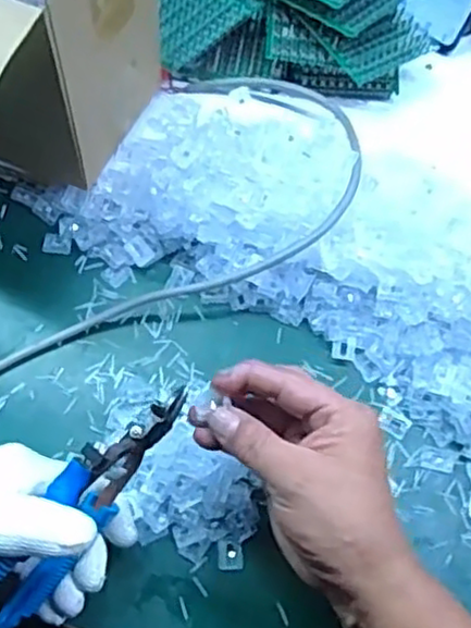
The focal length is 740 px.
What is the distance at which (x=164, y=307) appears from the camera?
54.6 centimetres

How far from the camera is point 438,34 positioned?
652 millimetres

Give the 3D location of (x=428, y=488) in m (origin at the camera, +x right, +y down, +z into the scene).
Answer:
(0.126, 0.117, 0.504)

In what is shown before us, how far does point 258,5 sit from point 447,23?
0.515 ft

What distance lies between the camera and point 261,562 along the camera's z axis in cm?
47.2

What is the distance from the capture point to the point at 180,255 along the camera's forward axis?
561 mm

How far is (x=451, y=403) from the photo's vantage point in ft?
1.69

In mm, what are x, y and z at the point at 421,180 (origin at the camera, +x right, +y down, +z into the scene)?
(129, -93, 549)

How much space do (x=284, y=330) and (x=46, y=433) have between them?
7.39 inches

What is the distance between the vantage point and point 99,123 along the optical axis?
0.55 meters

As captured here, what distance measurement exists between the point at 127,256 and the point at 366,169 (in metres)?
0.18

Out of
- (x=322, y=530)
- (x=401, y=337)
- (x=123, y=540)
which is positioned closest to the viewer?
(x=322, y=530)

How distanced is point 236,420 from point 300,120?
283mm

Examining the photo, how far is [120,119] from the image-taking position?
58.0 cm

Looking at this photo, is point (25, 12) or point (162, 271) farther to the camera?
point (162, 271)

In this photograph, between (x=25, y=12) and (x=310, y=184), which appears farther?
(x=310, y=184)

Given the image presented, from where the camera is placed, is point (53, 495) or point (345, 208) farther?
point (345, 208)

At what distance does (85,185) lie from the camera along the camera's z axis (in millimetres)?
556

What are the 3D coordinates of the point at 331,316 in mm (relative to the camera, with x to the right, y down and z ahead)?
(66, 3, 540)

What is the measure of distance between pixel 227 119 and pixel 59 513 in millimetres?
340

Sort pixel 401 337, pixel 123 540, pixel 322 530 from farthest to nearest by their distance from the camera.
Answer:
1. pixel 401 337
2. pixel 123 540
3. pixel 322 530

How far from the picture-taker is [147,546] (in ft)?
1.55

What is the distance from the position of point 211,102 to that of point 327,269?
0.18 m
